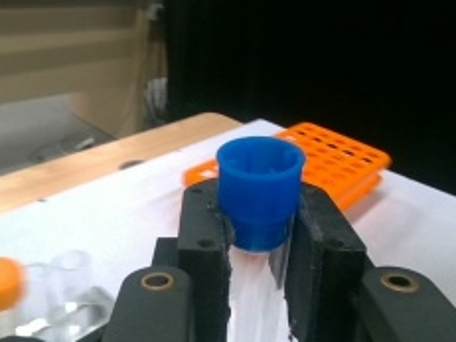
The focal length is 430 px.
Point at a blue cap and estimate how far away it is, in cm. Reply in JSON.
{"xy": [261, 161], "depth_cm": 10.5}
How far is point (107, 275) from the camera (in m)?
0.356
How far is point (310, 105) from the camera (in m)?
1.304
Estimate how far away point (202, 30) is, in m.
1.460
